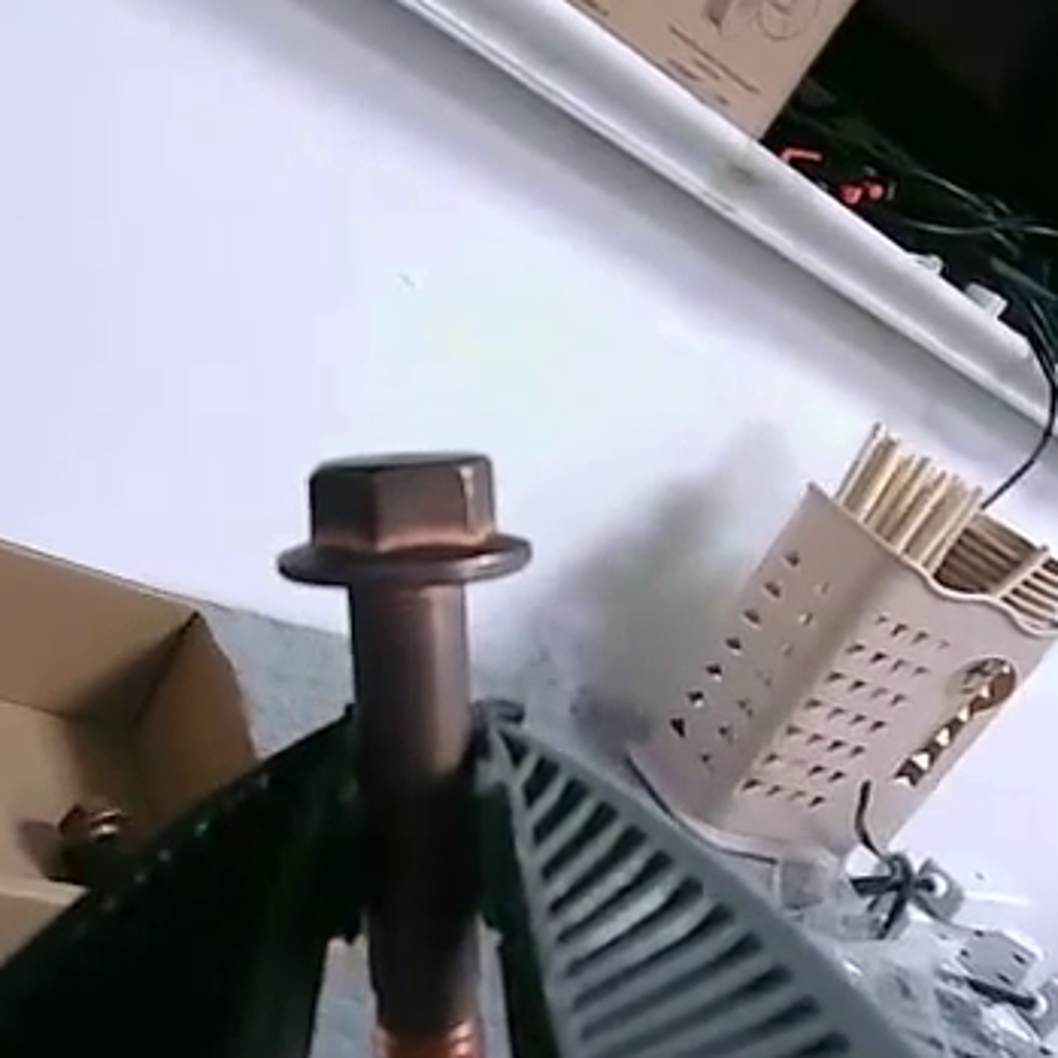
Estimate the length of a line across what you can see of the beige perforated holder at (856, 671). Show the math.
Physical span ≈ 13.0 cm
Edge pixels: (742, 597), (961, 754)
Span in the image = √((961 - 742)² + (754 - 597)²) = 269 px
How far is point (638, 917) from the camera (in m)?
0.10
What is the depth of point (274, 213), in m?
0.48
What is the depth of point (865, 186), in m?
0.63
